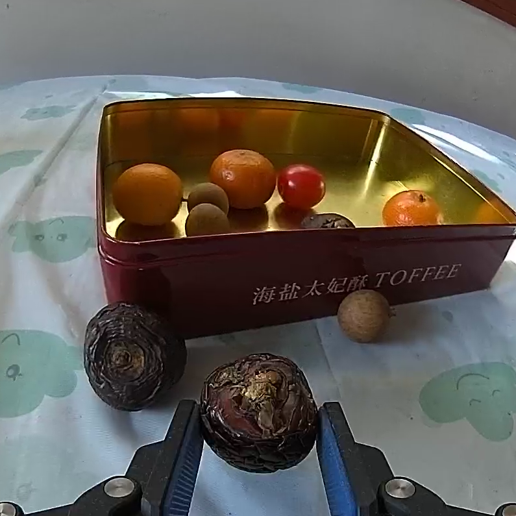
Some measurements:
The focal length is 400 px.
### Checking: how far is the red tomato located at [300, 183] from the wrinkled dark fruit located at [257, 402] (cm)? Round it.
17

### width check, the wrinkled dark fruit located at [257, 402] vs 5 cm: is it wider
no

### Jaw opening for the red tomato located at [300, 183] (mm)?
30

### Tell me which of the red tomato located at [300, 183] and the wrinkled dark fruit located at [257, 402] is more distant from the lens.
red tomato

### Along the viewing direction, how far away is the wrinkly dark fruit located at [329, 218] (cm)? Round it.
21

